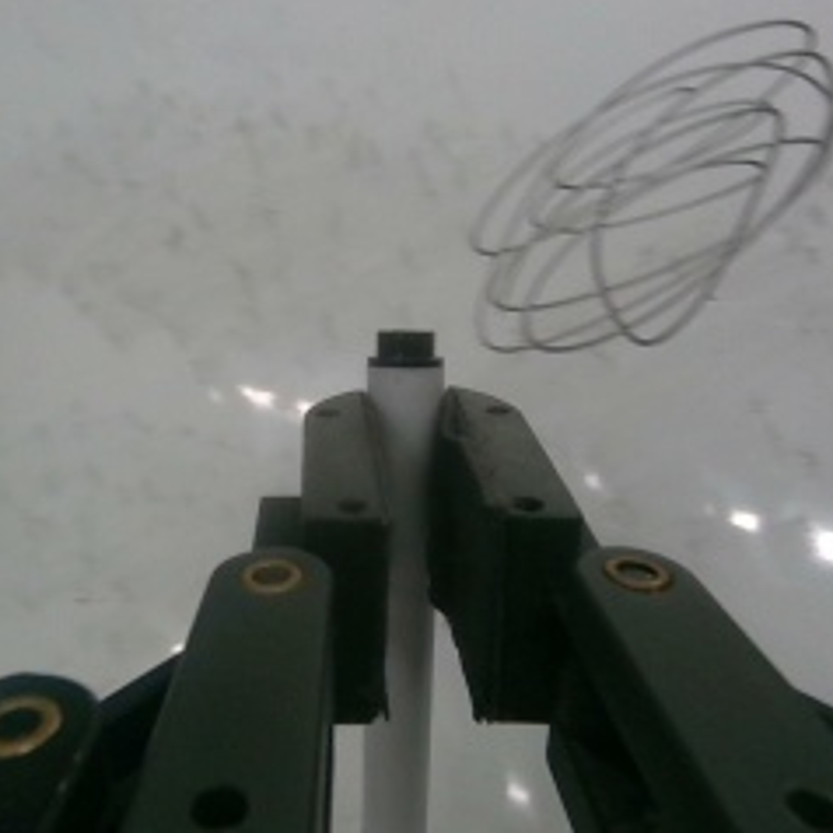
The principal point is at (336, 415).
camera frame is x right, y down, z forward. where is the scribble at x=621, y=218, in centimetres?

(6.5, -4.5, 17.2)

